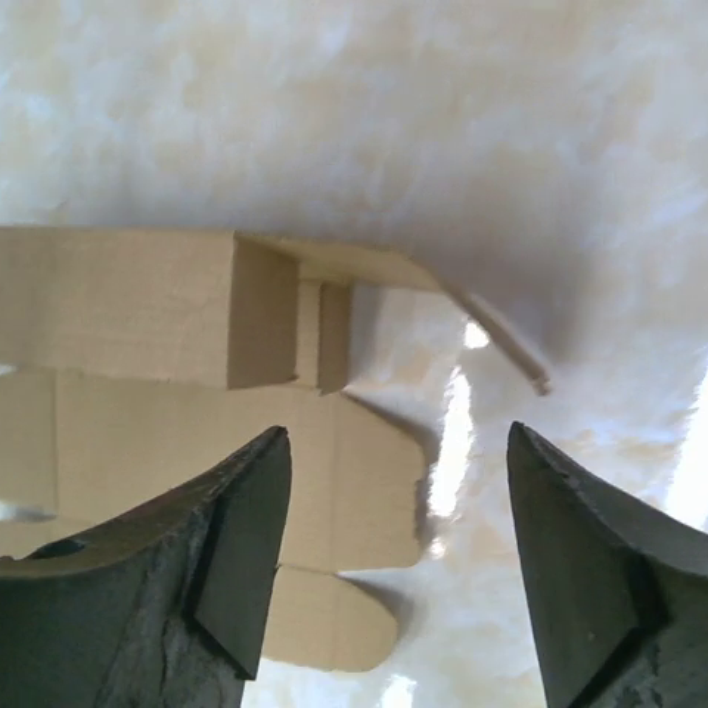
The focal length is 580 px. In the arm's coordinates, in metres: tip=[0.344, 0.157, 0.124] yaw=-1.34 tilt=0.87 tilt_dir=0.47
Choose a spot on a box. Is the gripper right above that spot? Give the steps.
Box: at (160, 345)
Going straight down, the gripper lands at: (469, 396)
Offset right in the image ≈ -0.084 m
Offset up in the image ≈ 0.023 m
Image right, in the arm's axes = (cos(yaw), sin(yaw)) = (cos(-1.34), sin(-1.34)) = (0.229, -0.973)
Image up, in the arm's axes = (-sin(yaw), cos(yaw)) = (0.973, 0.229)
Move = offset right · image right + offset up · image up = -0.084 · (0.229, -0.973) + 0.023 · (0.973, 0.229) = (0.003, 0.087) m
New position = tip + move = (0.344, 0.157) + (0.003, 0.087) = (0.347, 0.244) m
Distance to move = √(0.003² + 0.087²) = 0.087 m
Lined up (within 0.02 m)? 0.087 ≥ 0.02, so no
